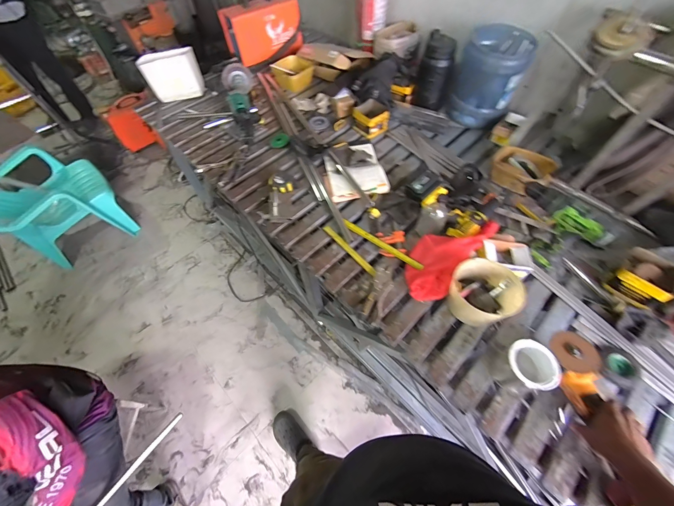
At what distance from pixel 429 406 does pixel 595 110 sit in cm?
133.5

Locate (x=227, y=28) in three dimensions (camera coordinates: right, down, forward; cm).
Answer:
(-54.3, -111.5, 141.6)

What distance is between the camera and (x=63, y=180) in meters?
1.865

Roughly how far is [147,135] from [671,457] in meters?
3.119

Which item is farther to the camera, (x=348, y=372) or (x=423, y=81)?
(x=348, y=372)

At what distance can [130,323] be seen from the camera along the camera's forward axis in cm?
169.4

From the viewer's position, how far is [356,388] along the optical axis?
57.78 inches

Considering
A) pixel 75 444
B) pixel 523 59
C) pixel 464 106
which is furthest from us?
pixel 464 106

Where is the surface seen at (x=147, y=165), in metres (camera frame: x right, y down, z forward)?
(-1.600, -0.737, 2.398)

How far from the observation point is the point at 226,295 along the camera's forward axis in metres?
1.770

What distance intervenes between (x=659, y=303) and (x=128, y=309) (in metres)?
2.349

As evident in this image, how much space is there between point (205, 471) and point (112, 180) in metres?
2.199

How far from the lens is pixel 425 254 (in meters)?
0.853

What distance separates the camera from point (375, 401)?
1.434 m

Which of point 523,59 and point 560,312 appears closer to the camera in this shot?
point 560,312

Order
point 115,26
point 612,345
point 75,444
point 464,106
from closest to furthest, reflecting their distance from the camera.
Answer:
point 612,345, point 75,444, point 464,106, point 115,26

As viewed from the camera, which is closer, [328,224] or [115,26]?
[328,224]

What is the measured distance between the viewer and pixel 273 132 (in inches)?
49.16

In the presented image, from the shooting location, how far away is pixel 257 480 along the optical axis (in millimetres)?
1287

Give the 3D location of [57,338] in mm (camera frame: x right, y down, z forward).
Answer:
(-1617, 496, 1648)

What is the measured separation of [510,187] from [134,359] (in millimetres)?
2002

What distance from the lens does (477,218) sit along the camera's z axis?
0.885 metres

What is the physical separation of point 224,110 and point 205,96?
0.139 m
